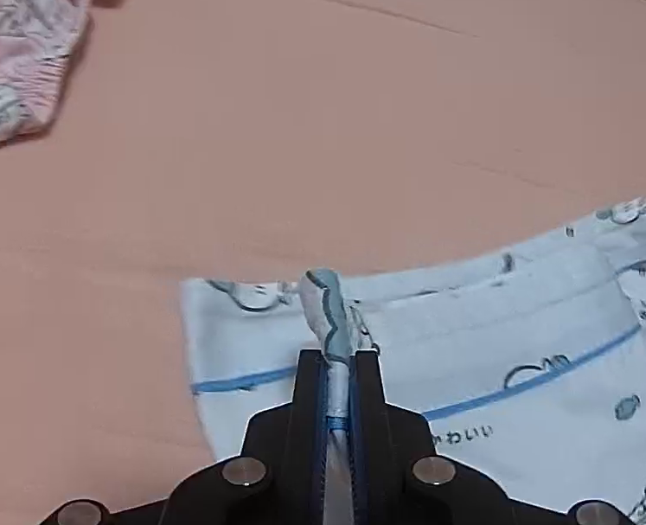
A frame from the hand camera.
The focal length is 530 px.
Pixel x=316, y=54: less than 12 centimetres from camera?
No.

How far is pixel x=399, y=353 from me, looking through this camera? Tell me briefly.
18.9 centimetres, roughly.

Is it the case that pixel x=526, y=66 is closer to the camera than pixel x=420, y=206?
No.

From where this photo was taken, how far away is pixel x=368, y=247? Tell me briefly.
22.0 centimetres, roughly.

